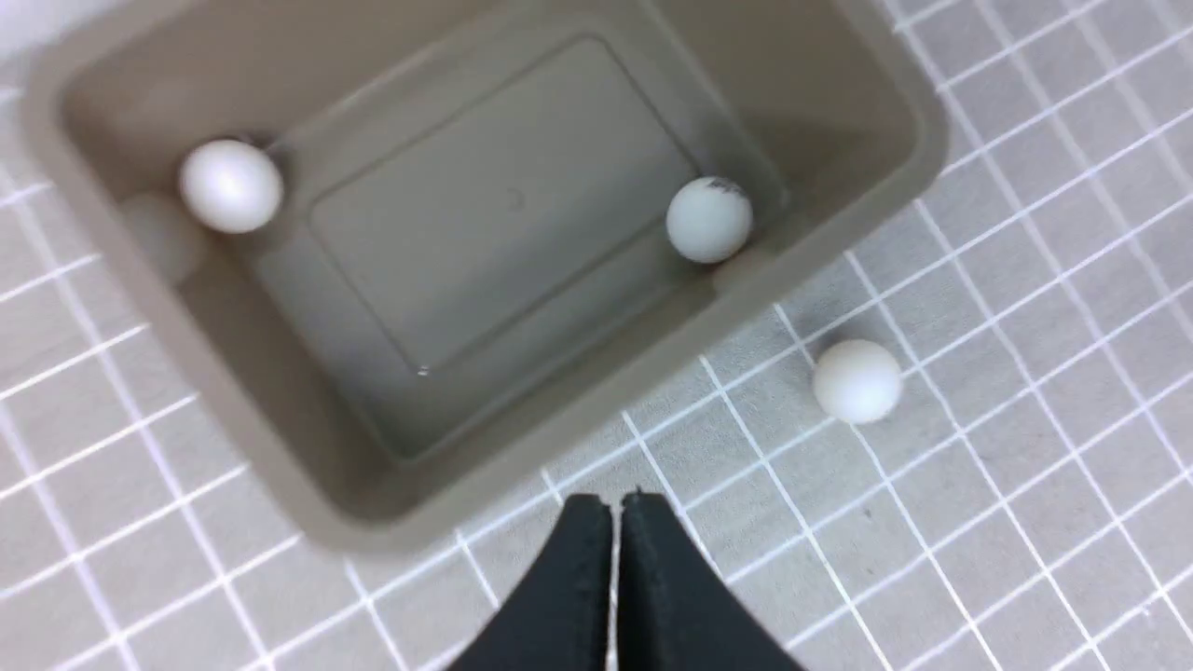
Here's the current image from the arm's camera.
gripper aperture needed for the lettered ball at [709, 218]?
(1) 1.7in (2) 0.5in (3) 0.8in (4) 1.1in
(1)
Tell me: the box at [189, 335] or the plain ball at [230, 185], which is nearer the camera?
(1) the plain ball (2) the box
(2)
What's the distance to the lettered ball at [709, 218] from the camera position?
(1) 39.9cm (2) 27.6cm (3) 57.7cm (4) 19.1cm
(1)
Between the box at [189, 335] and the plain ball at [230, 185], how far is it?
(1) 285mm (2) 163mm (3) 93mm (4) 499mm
(3)
